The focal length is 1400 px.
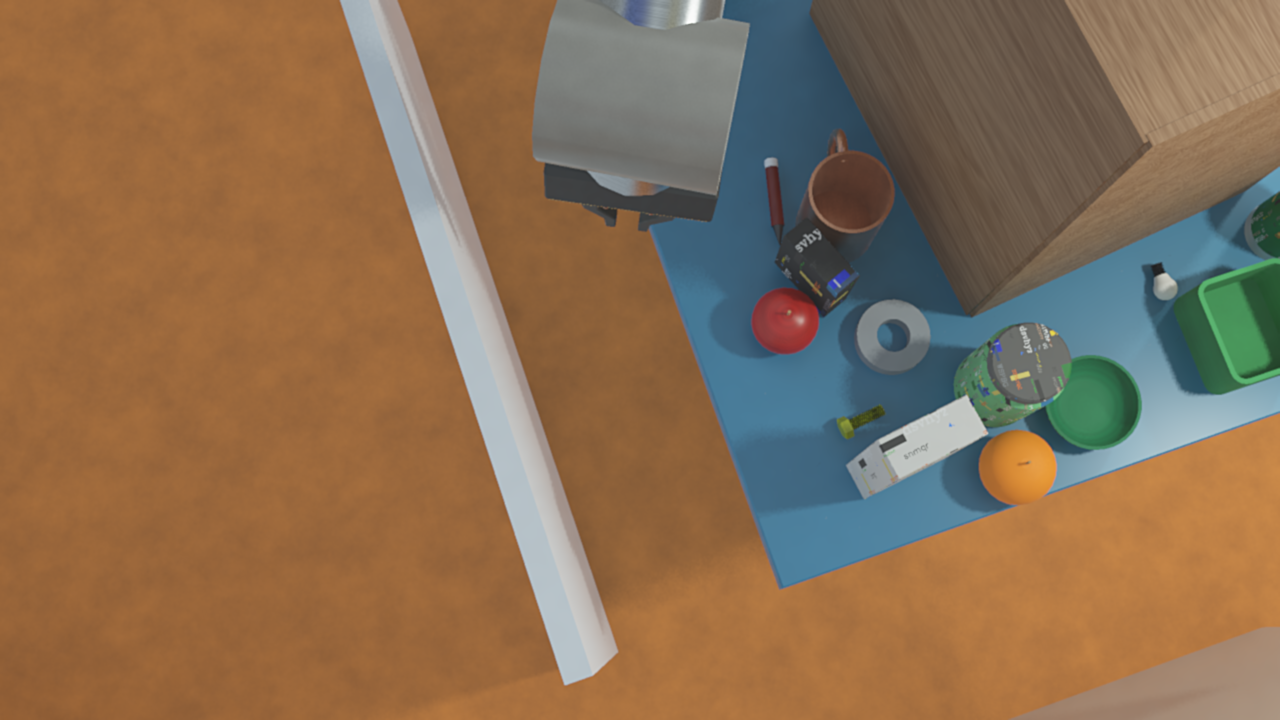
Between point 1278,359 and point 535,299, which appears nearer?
point 1278,359

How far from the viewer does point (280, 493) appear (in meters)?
1.970

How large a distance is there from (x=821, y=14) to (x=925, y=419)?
1.476ft

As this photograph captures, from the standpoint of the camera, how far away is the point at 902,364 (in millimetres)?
1314

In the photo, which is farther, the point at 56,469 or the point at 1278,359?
the point at 56,469

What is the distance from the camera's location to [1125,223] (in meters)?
1.178

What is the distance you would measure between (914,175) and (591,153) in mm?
542

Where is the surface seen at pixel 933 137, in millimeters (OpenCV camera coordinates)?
(256, -194, 1217)

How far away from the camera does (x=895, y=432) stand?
1.140 m

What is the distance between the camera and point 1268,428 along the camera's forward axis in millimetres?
1985

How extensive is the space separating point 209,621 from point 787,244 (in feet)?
3.589

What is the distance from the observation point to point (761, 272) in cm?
135.1

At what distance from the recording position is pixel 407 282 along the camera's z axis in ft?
6.652

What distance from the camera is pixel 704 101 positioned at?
2.699 ft

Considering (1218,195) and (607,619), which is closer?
(1218,195)

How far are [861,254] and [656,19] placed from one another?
1.838 ft

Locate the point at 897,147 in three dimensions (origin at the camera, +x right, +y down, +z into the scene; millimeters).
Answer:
(244, -201, 1321)
